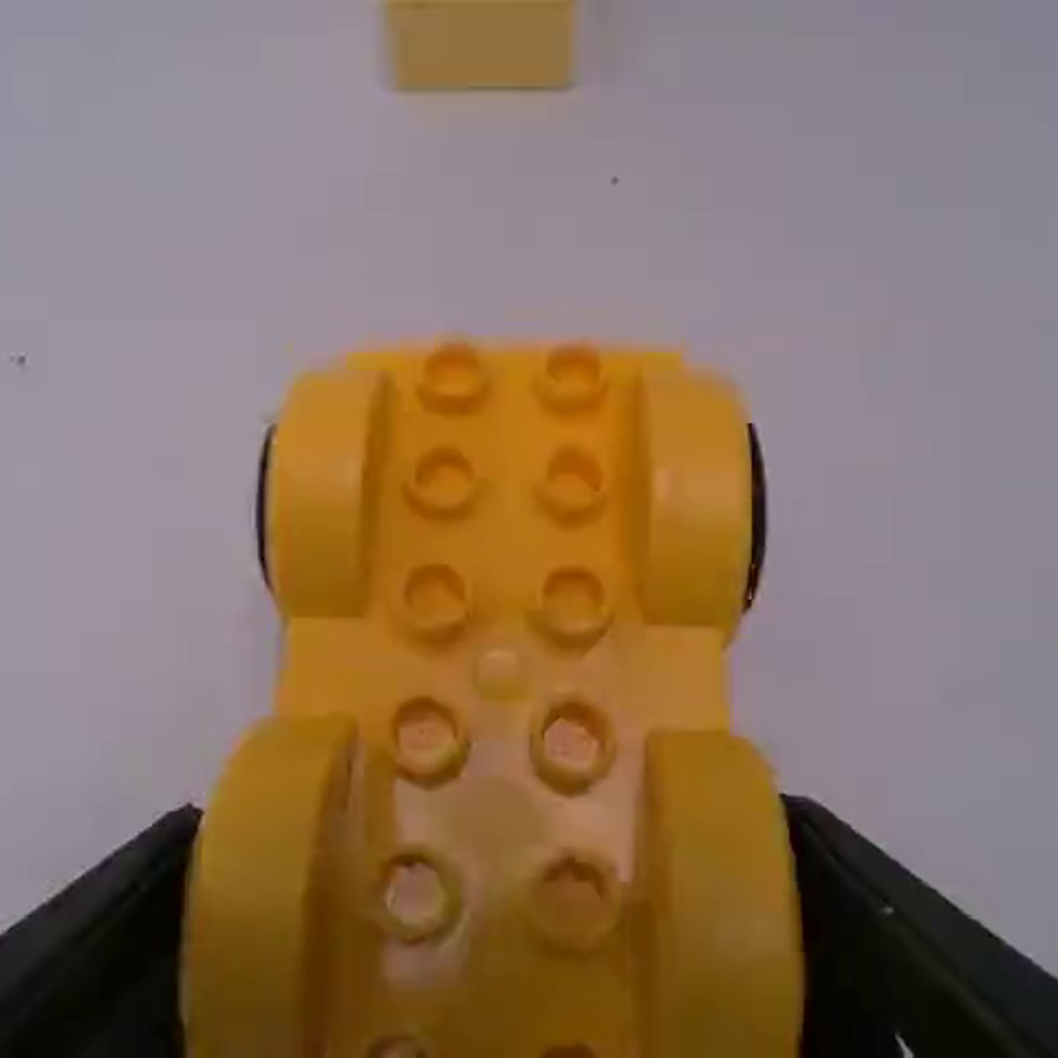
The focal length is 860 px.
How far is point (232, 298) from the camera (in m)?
0.145
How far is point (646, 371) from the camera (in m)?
0.106
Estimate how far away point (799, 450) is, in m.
0.132
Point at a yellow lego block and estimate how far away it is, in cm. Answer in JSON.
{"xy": [441, 42], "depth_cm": 15.0}
